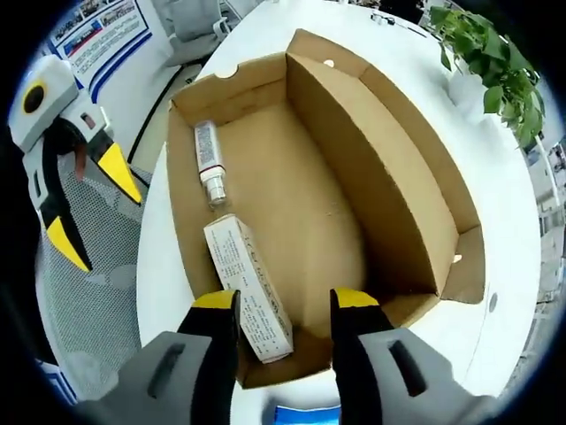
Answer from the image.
Q1. which is deeper point (291,96) or point (213,81)
Tell me briefly.
A1. Of the two, point (291,96) and point (213,81), the farther is point (291,96).

Q2. Is point (173,297) or point (369,89) the nearer one? Tell me briefly.
A2. Between point (173,297) and point (369,89), the one more in the foreground is point (173,297).

Q3. I need to know: is point (290,347) nearer the camera than point (156,197) is? True or false?
A3. True.

Q4. What's the z-distance of point (255,163) from the camera in centimeters? Tell me briefly.
A4. The estimated depth of point (255,163) from the camera is 22.1 centimeters.

Q5. Report the point-to-point distance between point (213,81) and point (291,96). Measure in centimeters. Tell me briefly.
A5. The distance separating point (213,81) and point (291,96) is roughly 10.8 centimeters.

Q6. Can you estimate how far point (369,89) is from point (290,347) in centimeters? Tell me briefly.
A6. The distance of point (290,347) from point (369,89) is about 34.6 centimeters.

